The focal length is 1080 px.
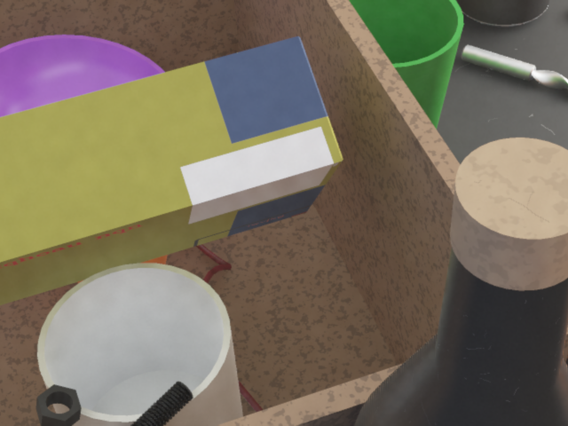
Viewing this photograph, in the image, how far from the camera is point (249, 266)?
1.994 feet

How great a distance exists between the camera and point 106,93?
0.43 metres

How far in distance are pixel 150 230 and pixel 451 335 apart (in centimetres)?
20.6

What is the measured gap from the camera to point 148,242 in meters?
0.47

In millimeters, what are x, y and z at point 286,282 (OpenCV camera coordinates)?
(1, 39, 599)

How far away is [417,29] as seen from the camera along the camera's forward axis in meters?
0.64

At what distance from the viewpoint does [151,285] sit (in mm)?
506

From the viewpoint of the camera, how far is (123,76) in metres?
0.62

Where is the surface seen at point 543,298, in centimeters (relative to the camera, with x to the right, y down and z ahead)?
(5.7, 1.9, 24.0)

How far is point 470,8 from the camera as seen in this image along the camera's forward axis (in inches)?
29.15

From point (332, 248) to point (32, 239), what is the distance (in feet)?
0.78

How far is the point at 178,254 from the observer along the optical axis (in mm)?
617

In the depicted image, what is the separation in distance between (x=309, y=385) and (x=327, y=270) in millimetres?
76

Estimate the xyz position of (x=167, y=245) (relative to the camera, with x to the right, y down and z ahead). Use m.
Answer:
(-0.053, 0.015, 0.489)

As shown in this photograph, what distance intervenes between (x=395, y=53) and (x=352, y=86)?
172 millimetres

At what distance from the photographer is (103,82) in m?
0.63
